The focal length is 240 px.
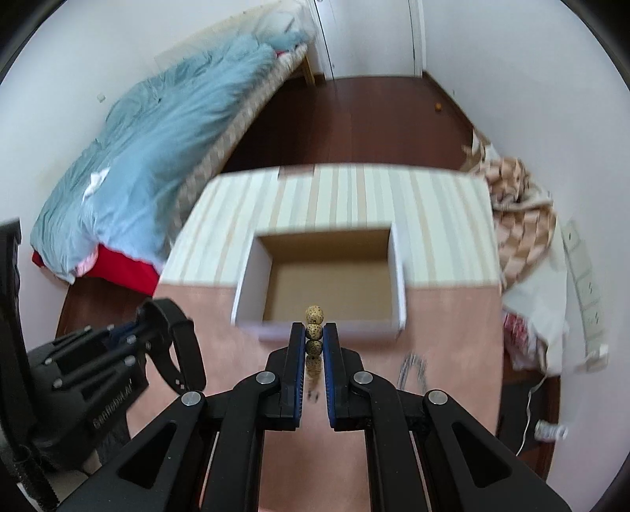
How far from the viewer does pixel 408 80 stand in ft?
5.167

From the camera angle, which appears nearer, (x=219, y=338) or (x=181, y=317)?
(x=181, y=317)

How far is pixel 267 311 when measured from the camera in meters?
0.322

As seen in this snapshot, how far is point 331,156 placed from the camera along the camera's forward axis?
3.801ft

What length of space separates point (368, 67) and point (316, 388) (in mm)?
2478

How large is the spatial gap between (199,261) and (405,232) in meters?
0.346

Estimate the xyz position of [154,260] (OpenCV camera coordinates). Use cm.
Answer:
(-35.7, -1.7, 46.4)

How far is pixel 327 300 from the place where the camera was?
31.3 cm

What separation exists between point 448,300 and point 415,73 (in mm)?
2415

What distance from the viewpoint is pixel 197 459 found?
0.045 metres

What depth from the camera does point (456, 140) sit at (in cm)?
107.1

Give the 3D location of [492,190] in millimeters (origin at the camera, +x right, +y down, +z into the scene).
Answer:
(560, -241, 576)

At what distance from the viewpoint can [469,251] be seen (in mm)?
302

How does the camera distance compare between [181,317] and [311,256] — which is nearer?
[181,317]

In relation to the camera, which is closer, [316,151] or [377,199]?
[377,199]

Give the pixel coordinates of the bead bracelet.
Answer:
[314,320]

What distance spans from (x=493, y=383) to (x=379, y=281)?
209mm

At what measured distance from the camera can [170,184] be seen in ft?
1.505
